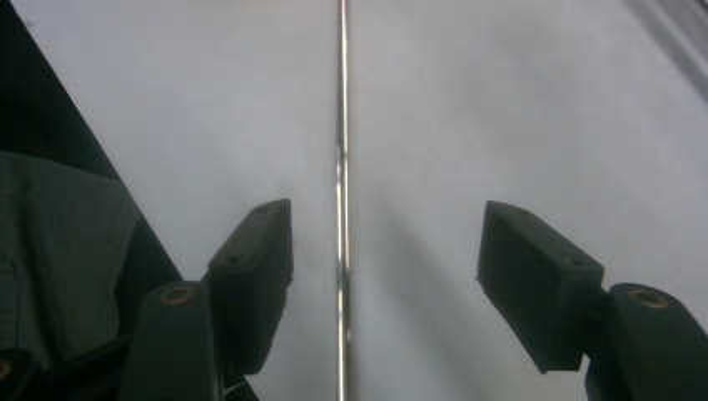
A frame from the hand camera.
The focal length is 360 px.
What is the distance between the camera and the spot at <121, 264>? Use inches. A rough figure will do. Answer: I'd estimate 8 in.
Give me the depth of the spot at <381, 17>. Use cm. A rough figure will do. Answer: I'd estimate 16 cm.
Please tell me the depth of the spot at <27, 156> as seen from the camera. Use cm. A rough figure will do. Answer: About 21 cm from the camera.
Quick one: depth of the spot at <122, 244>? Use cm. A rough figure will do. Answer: Its depth is about 20 cm.
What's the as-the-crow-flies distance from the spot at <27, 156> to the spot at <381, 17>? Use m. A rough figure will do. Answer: Around 0.22 m, point to point.
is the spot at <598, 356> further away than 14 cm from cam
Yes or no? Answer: no
